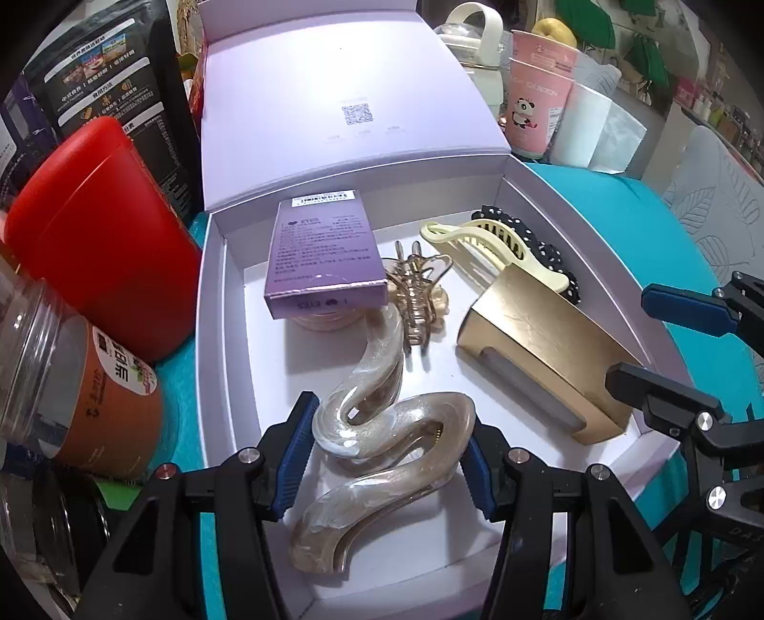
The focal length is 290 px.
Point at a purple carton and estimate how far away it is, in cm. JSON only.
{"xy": [324, 257], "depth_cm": 12.3}
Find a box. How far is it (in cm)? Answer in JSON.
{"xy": [209, 334], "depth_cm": 11.7}
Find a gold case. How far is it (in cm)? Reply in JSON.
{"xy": [548, 347], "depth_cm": 11.8}
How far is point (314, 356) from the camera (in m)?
0.160
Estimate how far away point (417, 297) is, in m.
0.151
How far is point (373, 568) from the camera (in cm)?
10.2
